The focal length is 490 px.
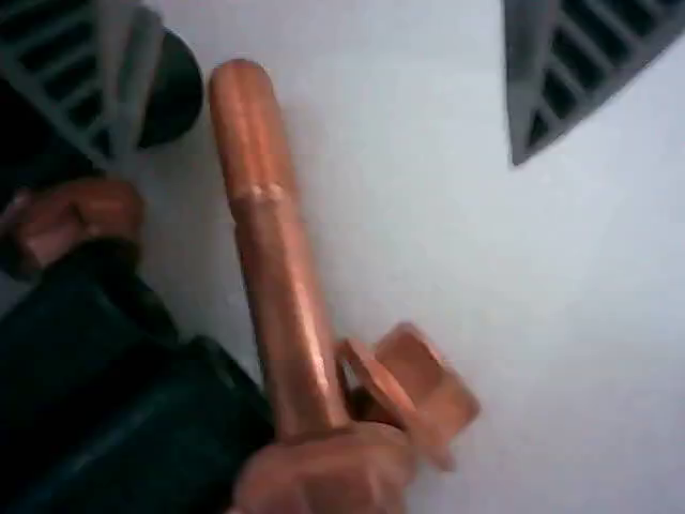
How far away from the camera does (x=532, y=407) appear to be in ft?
0.585

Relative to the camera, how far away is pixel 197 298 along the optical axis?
16.0 centimetres

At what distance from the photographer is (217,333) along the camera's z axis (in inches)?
6.48

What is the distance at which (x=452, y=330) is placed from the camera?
0.543 ft

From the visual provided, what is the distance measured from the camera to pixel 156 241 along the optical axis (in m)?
0.152

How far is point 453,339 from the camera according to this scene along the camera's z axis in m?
0.167

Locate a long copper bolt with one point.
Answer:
[273, 278]

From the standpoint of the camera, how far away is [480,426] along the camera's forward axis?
0.181 metres

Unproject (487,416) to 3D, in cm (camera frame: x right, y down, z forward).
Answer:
(5.7, 6.1, 17.9)

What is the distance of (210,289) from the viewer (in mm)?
159
